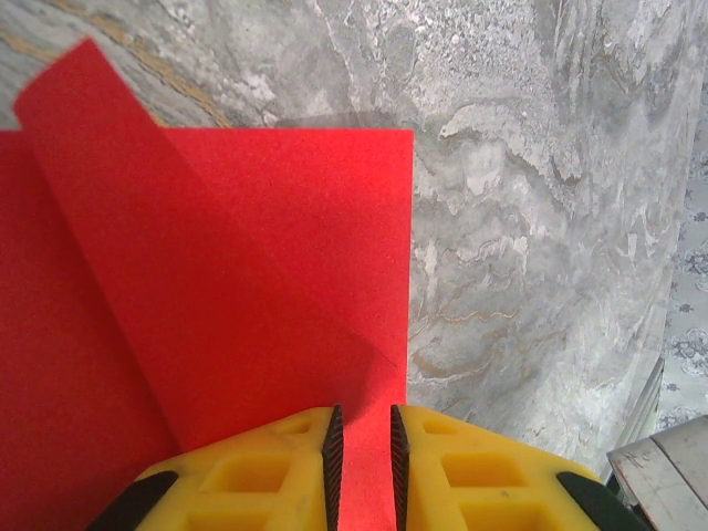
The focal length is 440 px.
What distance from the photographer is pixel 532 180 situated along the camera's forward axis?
0.531 ft

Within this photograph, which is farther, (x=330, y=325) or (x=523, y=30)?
(x=523, y=30)

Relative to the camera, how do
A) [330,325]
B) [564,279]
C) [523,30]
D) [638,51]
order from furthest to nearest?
[638,51] → [564,279] → [523,30] → [330,325]

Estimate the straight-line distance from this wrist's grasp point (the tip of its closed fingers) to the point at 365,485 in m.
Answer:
0.02

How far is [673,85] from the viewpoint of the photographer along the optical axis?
32.4cm

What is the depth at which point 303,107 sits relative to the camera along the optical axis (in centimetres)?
8.0

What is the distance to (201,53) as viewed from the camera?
0.07m

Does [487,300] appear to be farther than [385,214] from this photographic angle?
Yes

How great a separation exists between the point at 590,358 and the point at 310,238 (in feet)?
0.83

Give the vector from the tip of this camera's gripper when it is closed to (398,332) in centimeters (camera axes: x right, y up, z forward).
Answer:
(0.8, 1.9, 1.3)

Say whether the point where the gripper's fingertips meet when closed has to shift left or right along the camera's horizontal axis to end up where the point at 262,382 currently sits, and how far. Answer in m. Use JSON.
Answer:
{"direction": "left", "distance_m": 0.019}

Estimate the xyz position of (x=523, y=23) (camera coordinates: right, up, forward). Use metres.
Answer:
(0.052, 0.077, 0.137)

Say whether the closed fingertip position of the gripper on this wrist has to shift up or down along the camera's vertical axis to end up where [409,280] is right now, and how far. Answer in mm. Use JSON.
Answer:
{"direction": "up", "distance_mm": 32}

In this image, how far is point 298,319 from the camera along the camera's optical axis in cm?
8.1

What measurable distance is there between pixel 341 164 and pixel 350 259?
0.02 meters

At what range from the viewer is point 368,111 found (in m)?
0.09

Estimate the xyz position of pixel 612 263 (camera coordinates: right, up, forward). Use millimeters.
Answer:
(161, 1, 274)

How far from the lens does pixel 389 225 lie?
96 millimetres

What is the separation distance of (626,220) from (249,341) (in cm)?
28.8

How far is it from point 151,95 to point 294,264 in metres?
0.04

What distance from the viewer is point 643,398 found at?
48.3 cm

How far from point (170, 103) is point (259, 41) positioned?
0.02m

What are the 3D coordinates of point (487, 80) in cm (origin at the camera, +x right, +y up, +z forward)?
(3.7, 5.4, 12.6)

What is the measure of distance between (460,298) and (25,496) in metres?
0.11

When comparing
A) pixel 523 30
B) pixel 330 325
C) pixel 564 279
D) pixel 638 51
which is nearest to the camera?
pixel 330 325

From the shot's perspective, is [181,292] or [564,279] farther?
[564,279]

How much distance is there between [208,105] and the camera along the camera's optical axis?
0.07m
